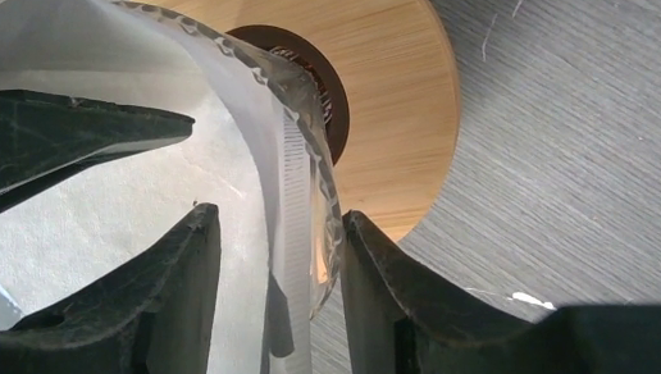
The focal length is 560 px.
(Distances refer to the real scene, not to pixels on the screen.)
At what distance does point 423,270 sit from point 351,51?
0.268 feet

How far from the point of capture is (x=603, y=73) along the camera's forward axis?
0.23 meters

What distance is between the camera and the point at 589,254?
0.872 ft

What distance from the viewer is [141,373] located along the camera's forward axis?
69 millimetres

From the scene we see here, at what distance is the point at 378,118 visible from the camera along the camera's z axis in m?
0.17

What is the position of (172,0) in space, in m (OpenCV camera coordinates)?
(-0.051, -0.060, 0.171)

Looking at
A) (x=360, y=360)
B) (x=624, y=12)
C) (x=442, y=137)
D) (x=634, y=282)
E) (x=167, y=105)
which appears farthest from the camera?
(x=634, y=282)

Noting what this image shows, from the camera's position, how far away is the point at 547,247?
271 millimetres

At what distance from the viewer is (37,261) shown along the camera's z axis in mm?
166

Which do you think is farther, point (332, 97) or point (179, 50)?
point (332, 97)

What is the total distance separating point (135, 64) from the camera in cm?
12.3

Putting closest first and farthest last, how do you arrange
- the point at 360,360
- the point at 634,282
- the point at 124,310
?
the point at 124,310
the point at 360,360
the point at 634,282

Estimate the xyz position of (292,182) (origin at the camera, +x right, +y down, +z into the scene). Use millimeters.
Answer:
(-8, -1, 120)

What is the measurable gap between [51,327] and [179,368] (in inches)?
1.15

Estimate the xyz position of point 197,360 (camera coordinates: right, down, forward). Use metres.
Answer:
(-0.027, 0.034, 0.111)

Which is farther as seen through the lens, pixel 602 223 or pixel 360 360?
pixel 602 223

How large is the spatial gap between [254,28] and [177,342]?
0.11 metres

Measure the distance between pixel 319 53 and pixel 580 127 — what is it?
0.14 meters

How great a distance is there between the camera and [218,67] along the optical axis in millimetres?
116

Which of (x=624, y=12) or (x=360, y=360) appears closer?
(x=360, y=360)

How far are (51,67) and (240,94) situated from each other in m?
0.04

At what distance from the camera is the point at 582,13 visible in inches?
8.73

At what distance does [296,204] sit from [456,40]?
0.15 m
